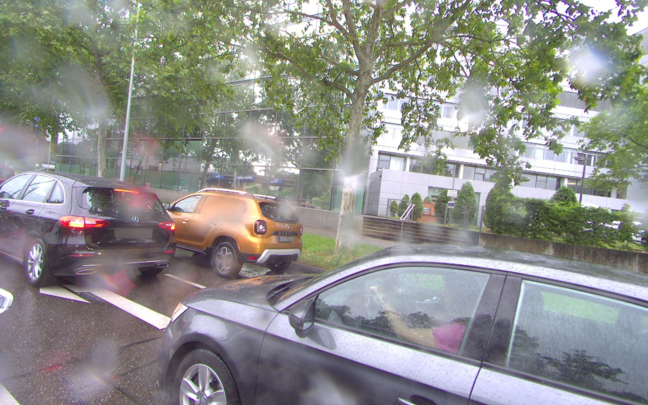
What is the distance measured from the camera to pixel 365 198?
19384 mm

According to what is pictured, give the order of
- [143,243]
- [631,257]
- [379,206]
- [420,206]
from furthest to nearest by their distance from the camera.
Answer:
[379,206]
[420,206]
[631,257]
[143,243]

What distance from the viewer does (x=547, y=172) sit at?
148 feet

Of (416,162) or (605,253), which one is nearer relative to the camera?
(605,253)

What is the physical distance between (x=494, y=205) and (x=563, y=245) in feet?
11.4

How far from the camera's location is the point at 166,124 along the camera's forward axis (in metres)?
17.6

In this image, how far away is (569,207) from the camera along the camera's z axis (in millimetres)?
17015

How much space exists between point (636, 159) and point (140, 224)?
31202 millimetres

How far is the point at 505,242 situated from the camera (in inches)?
614

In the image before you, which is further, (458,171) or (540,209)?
(458,171)

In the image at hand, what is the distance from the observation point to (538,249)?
14891mm

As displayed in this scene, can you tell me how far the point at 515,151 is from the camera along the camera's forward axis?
28.5ft

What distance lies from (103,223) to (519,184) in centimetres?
931

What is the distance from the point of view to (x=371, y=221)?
2028 cm

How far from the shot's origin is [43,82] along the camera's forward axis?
19211 millimetres

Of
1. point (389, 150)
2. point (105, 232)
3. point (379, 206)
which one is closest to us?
point (105, 232)

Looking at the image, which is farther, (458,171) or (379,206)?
(458,171)

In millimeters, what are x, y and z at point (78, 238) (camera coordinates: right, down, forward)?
(-3187, 330, 4295)

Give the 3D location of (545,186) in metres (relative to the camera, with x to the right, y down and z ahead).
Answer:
(30.87, -3.45, 46.67)

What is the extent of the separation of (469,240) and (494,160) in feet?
27.4

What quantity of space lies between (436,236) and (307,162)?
1434cm

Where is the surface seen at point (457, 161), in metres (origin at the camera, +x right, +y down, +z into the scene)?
(17.61, -6.47, 44.47)

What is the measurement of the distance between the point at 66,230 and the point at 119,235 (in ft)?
1.96
